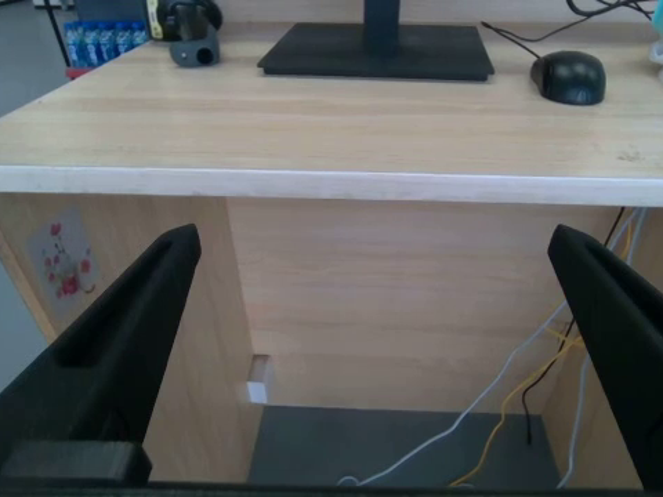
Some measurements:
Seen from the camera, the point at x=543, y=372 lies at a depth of 41.0 inches.
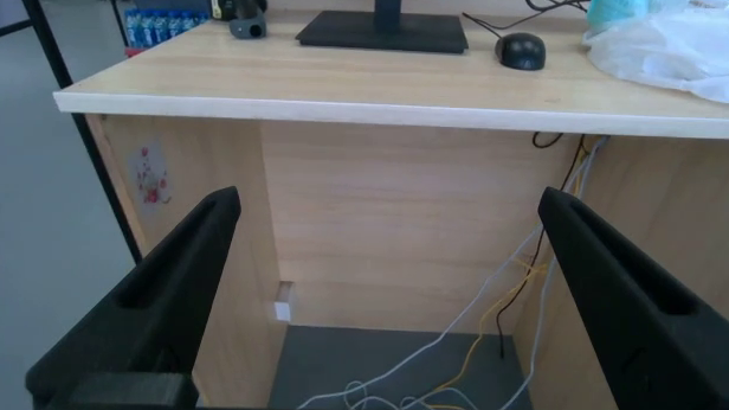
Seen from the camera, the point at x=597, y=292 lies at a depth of 3.9 inches.
